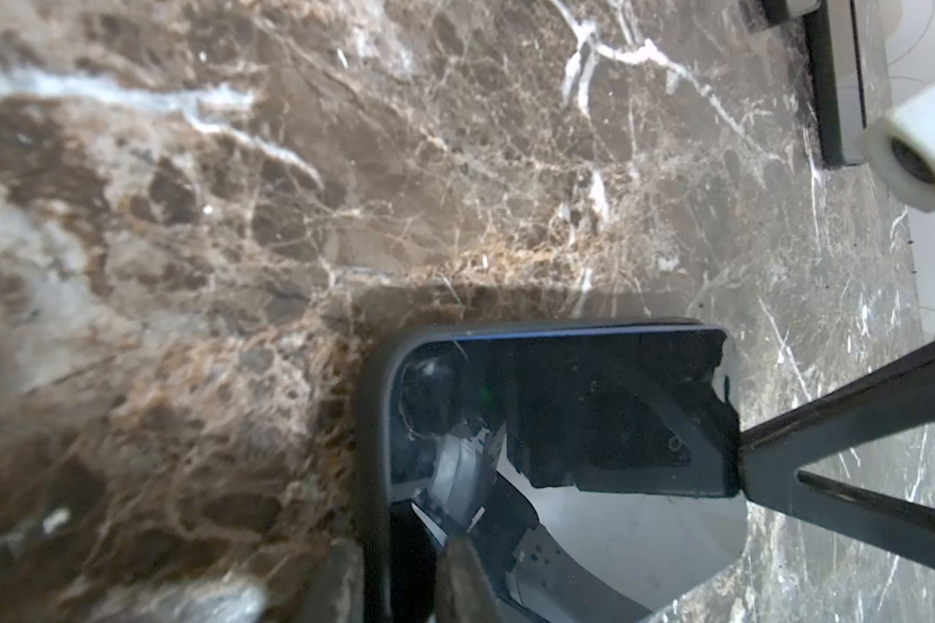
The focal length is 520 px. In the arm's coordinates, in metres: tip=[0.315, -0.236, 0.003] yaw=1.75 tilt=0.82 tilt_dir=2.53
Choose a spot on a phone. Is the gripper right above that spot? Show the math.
Phone: at (831, 22)
Going straight down, the gripper lands at: (391, 575)
Error right in the image: about 0.341 m
Error up in the image: about 0.211 m
Image right, in the arm's axes = (cos(yaw), sin(yaw)) = (cos(1.75), sin(1.75)) = (-0.178, 0.984)
Image up, in the arm's axes = (-sin(yaw), cos(yaw)) = (-0.984, -0.178)
Move = error right * image right + error up * image up = 0.341 * (-0.178, 0.984) + 0.211 * (-0.984, -0.178) = (-0.268, 0.298) m
Goal = tip + move = (0.315, -0.236) + (-0.268, 0.298) = (0.047, 0.062) m
Distance to move = sqrt((-0.268)^2 + 0.298^2) = 0.401 m
Lined up (within 0.02 m)? 0.401 >= 0.02, so no
